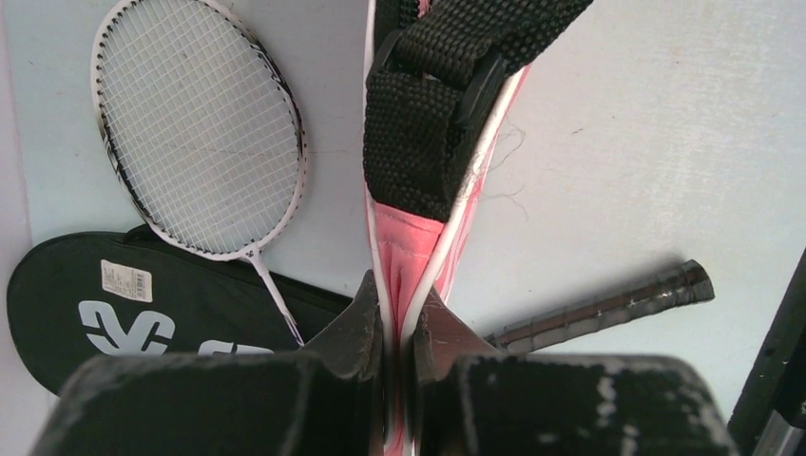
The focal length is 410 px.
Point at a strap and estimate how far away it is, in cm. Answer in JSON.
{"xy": [477, 38], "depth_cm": 7.8}
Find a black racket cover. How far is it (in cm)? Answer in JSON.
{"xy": [116, 294], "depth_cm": 42.9}
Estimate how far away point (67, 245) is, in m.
0.42
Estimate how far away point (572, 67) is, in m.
0.29
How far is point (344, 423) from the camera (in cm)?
4.9
